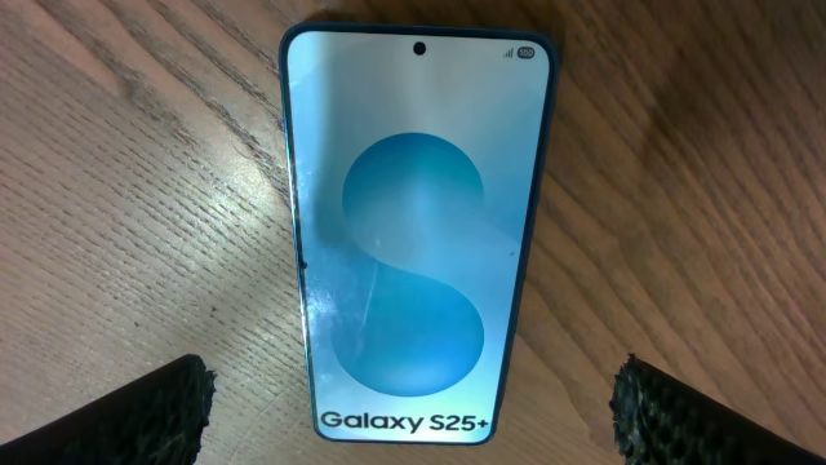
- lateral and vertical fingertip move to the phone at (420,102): 0.2 cm to the right, 5.4 cm up
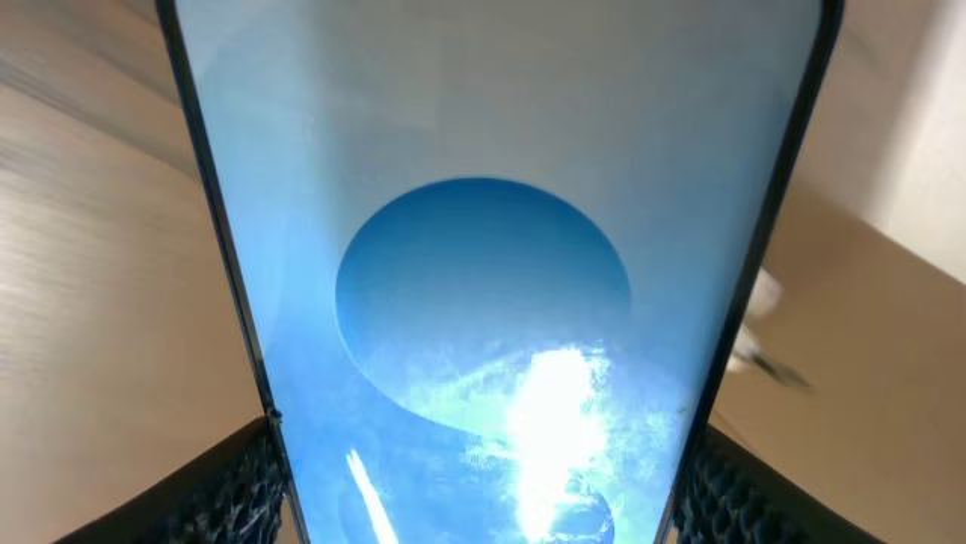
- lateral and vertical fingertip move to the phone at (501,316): 0.3 cm to the right, 3.4 cm up
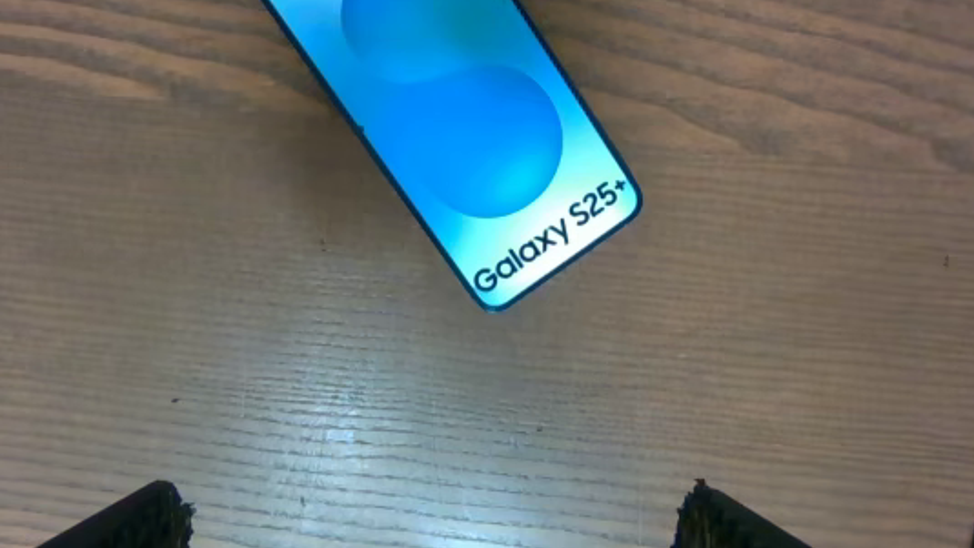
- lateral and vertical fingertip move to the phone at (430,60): 0.2 cm to the left, 5.9 cm up
